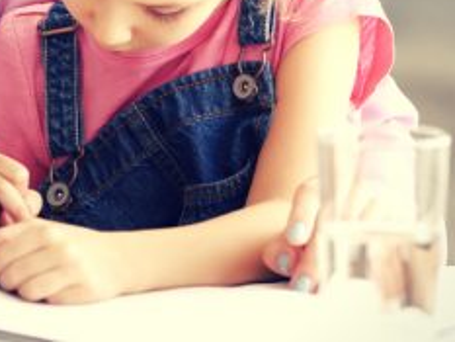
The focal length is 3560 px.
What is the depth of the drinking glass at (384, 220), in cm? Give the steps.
Edges: (393, 129), (393, 309)
True span ≈ 9.5 cm
Apparent span = 309 - 129 = 180 px
Depth = focal length * true span / apparent span = 3560 * 9.5 / 180 = 187.9 cm
